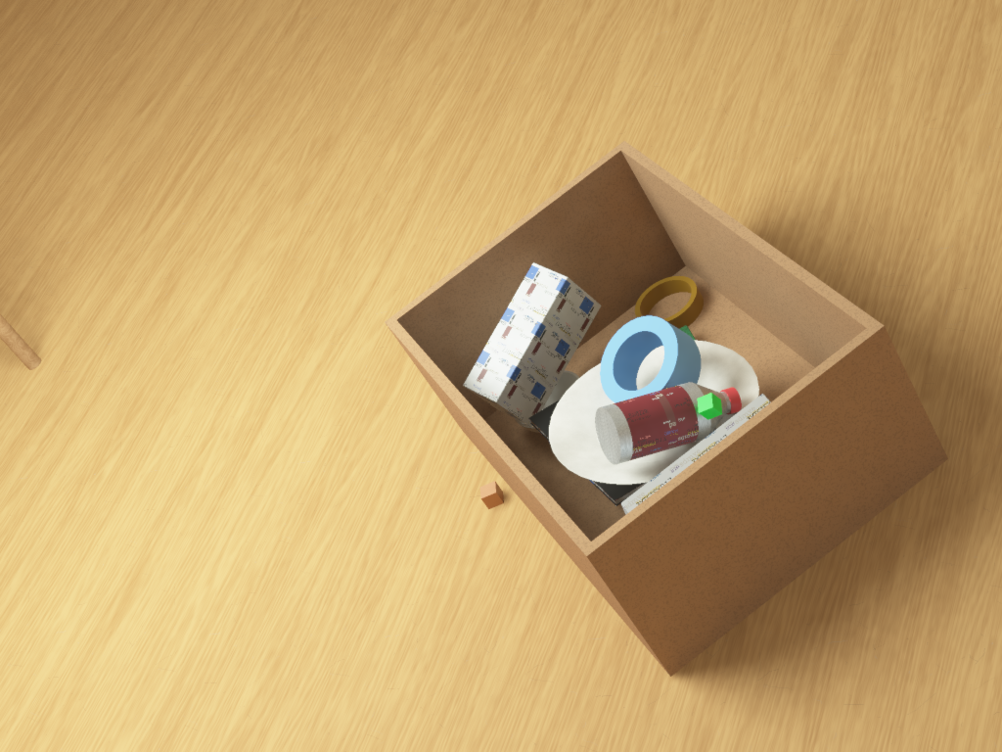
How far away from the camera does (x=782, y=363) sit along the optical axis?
7.472 feet

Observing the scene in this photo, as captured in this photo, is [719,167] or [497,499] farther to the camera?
[719,167]

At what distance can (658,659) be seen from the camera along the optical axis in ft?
6.569

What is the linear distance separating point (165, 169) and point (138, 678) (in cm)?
133.5

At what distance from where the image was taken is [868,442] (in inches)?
77.84

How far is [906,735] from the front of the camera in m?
1.812

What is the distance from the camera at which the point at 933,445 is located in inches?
79.55

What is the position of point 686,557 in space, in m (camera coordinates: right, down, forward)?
(0.200, 0.196, 1.941)

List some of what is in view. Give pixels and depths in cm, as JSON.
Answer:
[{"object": "block", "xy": [491, 494], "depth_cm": 233.8}, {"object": "cube", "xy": [709, 406], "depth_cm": 203.1}]

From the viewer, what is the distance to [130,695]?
243.7 centimetres

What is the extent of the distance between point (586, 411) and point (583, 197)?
0.336m

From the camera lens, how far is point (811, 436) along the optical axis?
193.9 cm

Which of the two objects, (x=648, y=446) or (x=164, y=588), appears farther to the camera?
(x=164, y=588)

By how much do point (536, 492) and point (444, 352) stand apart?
46.3 cm

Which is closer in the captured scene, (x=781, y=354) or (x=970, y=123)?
(x=781, y=354)

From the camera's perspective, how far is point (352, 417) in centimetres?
264.0

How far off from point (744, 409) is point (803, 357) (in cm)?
30.3

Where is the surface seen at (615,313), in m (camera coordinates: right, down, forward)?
(0.159, -0.086, 2.497)
